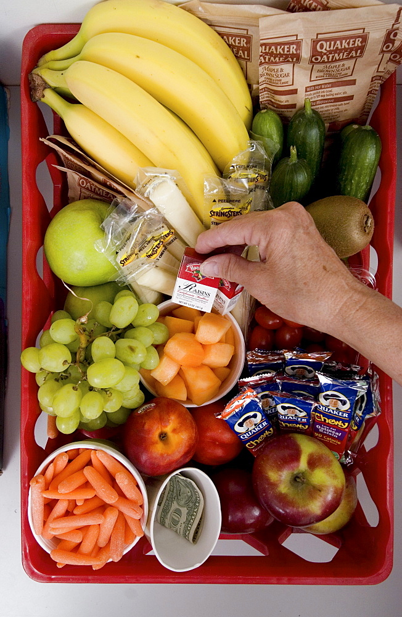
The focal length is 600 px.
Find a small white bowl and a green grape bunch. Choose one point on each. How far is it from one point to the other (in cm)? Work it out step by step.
Small white bowl: at (92, 447), depth: about 51.9 cm
Green grape bunch: at (96, 363), depth: about 50.1 cm
Offset in the image plane: about 7.5 cm
Depth offset = 51.9 - 50.1 = 1.8 cm
Distance = sqrt(offset in the image plane^2 + depth offset^2) = sqrt(7.5^2 + 1.8^2) = 7.7 cm
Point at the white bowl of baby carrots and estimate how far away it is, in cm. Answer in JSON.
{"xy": [87, 505], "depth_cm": 50.9}
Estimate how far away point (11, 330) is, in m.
0.695
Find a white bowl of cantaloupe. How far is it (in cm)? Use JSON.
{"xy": [196, 356], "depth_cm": 55.4}
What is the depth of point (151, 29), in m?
0.547
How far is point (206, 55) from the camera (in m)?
0.561
